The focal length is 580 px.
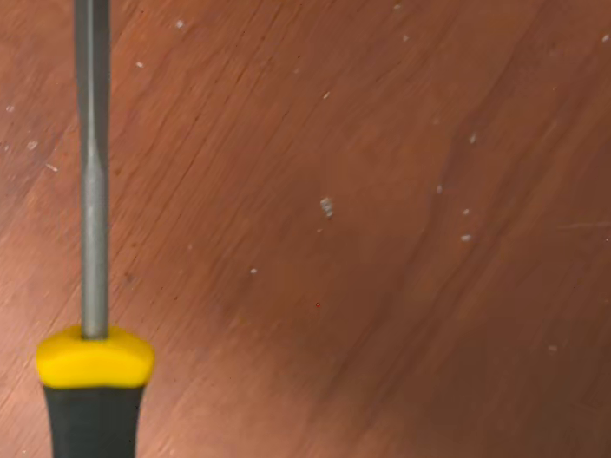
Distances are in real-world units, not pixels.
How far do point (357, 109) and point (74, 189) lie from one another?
0.322ft

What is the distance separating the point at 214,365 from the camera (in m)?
0.201

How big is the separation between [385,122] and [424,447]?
10.4 cm

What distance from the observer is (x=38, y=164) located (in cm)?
17.9

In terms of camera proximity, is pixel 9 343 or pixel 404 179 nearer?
pixel 9 343

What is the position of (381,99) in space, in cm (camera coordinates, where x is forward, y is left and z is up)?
(21.4, -2.2, 4.1)

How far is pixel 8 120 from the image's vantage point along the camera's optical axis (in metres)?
0.175

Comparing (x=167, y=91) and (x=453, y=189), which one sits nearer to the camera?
(x=167, y=91)

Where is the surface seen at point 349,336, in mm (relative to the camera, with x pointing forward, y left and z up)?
(216, -12, -34)

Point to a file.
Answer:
(91,68)

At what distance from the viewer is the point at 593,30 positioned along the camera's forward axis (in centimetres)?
23.6

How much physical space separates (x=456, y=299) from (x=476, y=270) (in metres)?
0.011

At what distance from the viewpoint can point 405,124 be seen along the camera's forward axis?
218 mm

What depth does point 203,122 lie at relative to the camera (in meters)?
0.196

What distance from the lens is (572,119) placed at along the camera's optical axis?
0.773 ft

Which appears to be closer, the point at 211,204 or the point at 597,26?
the point at 211,204

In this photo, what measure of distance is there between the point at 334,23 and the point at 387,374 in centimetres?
11.2

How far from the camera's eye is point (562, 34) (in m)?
0.233
